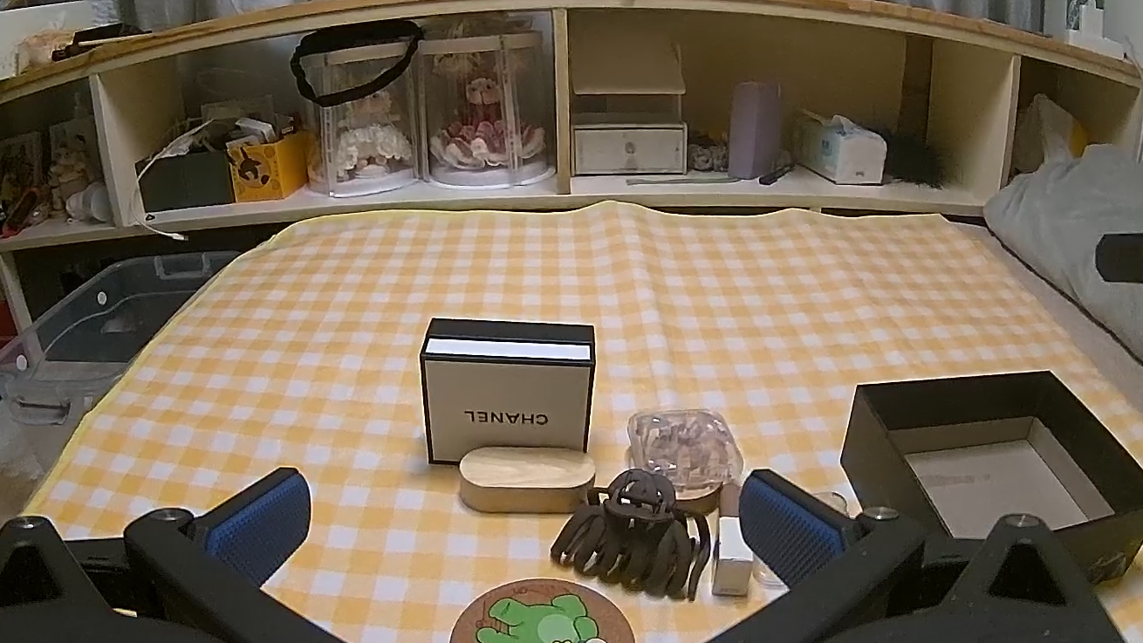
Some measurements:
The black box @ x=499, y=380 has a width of 11.4 centimeters.
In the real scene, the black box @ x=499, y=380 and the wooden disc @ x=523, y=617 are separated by 15.8 centimeters, point to point.
